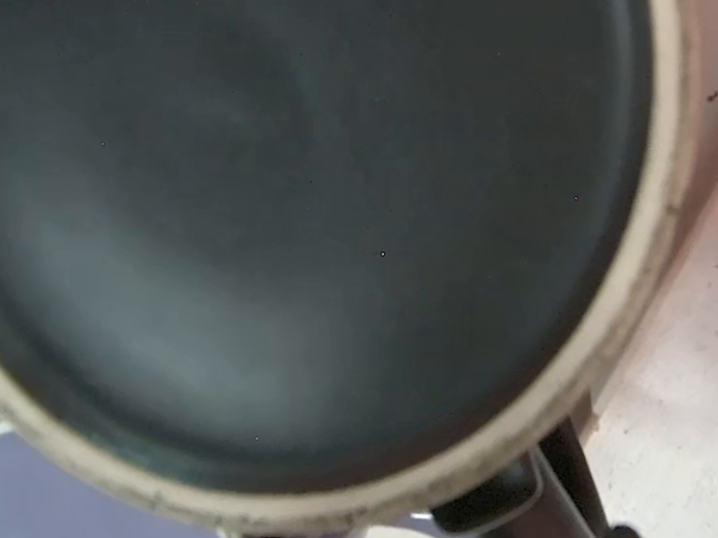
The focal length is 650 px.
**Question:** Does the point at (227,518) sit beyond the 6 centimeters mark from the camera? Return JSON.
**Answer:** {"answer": true}

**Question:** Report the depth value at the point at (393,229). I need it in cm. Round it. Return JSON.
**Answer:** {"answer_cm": 8}

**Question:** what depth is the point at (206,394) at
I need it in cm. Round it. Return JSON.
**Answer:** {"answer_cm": 9}

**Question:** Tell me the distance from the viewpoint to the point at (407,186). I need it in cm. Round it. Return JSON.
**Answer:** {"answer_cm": 8}

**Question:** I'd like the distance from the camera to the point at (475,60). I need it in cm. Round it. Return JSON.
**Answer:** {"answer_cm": 7}

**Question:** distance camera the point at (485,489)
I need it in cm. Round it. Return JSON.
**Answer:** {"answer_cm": 9}

